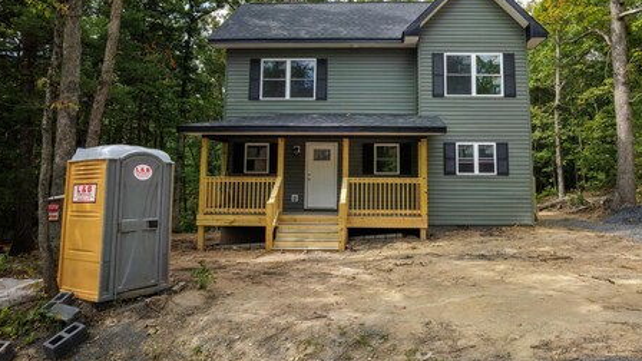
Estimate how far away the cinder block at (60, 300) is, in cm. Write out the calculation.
Edge pixels: (43, 307), (74, 299)
Actual size ~ 37.7 cm
Size in the image = sqrt((74 - 43)**2 + (307 - 299)**2) = 32 px
Focal length ~ 420 px
Distance = focal length * actual size / size in the image = 420 * 37.7 / 32 = 494.8 cm
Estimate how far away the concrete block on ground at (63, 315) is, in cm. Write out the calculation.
Edge pixels: (47, 310), (79, 317)
Actual size ~ 36.1 cm
Size in the image = sqrt((79 - 47)**2 + (317 - 310)**2) = 33 px
Distance = focal length * actual size / size in the image = 420 * 36.1 / 33 = 459.5 cm
